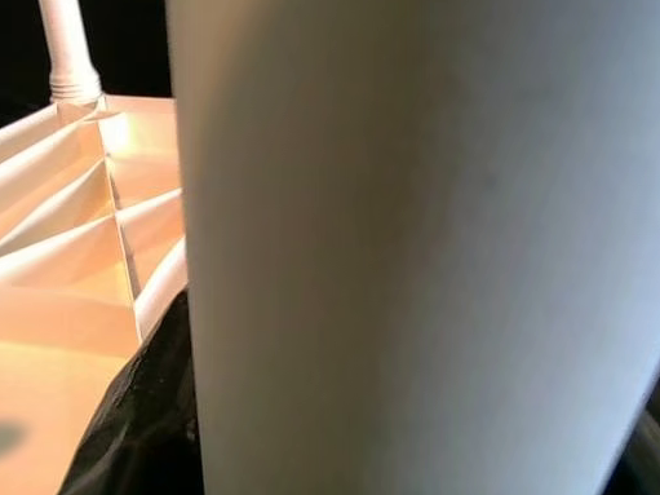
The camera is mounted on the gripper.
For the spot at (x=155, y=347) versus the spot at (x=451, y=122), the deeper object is the spot at (x=155, y=347).
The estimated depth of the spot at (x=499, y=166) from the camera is 5 cm.
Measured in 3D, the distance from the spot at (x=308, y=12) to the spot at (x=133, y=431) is 5 cm.
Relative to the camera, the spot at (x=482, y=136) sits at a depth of 4 cm.
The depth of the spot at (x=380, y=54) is 4 cm.
